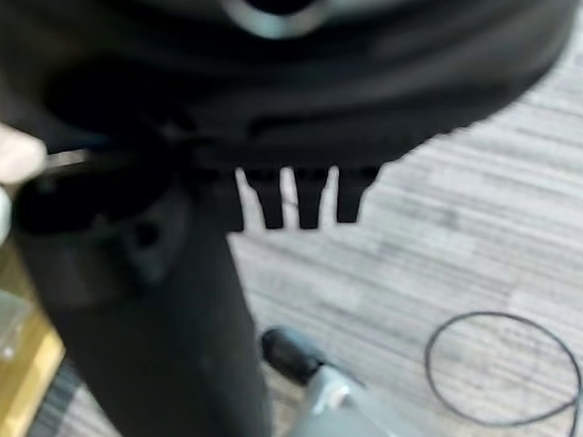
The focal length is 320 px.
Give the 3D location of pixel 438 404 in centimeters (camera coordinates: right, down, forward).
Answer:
(21.3, 27.1, 44.8)

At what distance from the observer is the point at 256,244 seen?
0.581m

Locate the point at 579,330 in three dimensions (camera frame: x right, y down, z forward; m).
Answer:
(0.411, 0.160, 0.433)

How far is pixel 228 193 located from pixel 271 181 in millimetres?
16

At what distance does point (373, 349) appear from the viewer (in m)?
0.488

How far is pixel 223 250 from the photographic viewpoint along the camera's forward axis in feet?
0.306

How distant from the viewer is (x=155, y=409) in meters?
0.091

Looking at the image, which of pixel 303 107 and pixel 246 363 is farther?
pixel 246 363

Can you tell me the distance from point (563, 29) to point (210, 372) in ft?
0.374

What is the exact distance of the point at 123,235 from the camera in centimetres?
7.0

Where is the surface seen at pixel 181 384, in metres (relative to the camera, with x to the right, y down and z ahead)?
(-0.030, 0.046, 0.089)

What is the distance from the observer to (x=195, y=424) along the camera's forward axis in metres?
0.097

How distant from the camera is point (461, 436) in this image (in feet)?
1.412

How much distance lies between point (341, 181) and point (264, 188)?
2.6 cm

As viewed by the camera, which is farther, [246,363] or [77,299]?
[246,363]

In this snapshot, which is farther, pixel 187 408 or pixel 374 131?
pixel 187 408

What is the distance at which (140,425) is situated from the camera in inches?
3.64

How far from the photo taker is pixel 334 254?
0.544 meters

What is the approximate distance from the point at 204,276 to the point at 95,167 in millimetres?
36

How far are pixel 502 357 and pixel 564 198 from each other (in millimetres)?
266

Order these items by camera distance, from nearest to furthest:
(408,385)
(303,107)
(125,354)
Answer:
1. (303,107)
2. (125,354)
3. (408,385)

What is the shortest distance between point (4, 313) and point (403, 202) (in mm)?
647

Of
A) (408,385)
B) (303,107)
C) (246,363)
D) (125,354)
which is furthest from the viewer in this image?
(408,385)
